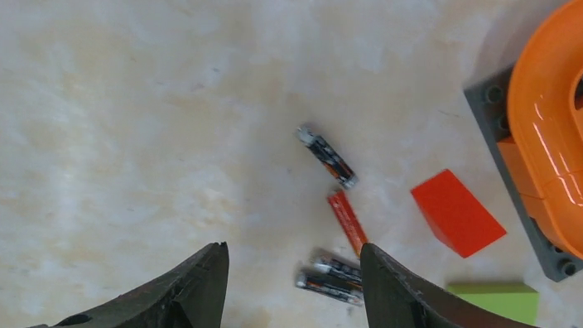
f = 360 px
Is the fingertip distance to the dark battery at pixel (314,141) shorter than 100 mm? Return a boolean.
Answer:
true
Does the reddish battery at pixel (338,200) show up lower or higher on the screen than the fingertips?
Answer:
higher
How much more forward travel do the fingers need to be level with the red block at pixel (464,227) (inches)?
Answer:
1.1 in
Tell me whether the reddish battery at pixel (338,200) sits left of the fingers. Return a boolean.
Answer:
false
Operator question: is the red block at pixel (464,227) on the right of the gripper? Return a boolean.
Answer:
true
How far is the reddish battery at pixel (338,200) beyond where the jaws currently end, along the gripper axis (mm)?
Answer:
46 mm
